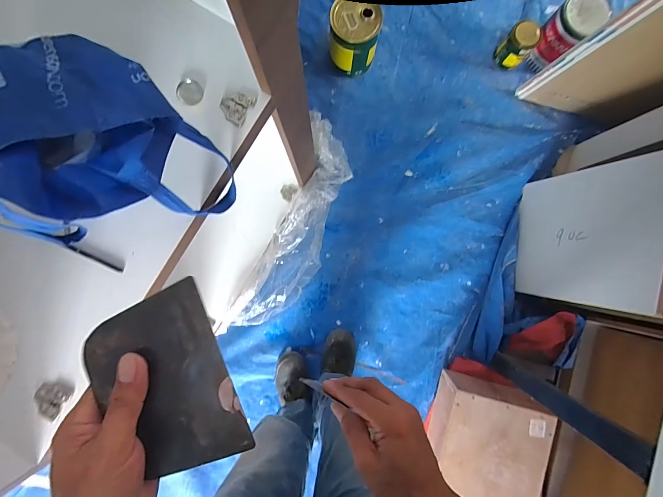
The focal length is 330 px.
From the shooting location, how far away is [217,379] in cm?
26.6

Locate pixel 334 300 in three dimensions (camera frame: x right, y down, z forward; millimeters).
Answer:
(10, 185, 1165)

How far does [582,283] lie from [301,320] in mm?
864

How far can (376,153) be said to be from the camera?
1184 mm

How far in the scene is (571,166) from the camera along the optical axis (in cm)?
116.5

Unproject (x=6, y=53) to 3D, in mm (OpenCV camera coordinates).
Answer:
(-387, -232, 393)

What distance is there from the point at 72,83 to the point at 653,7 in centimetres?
110.4

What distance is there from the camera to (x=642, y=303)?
0.764 metres

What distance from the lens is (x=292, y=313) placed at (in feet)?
3.788

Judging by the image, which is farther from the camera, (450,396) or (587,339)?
(587,339)

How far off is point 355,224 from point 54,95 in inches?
35.40

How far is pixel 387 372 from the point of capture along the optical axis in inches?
45.68

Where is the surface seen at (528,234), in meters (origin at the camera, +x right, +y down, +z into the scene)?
(0.687, -0.049, 1.143)

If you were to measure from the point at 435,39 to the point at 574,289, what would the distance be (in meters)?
0.977

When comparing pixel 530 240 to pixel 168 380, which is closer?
pixel 168 380

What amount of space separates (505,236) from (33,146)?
4.061 ft

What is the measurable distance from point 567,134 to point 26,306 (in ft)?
5.154

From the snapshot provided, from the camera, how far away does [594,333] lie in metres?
1.104

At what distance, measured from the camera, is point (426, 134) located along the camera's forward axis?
119.5 centimetres

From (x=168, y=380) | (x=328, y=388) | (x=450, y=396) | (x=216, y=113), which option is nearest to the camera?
(x=168, y=380)

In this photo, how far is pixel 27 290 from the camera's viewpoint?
0.519 m

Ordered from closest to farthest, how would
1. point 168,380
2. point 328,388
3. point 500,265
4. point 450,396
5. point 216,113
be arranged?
point 168,380
point 328,388
point 216,113
point 450,396
point 500,265

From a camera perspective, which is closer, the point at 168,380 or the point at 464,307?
the point at 168,380
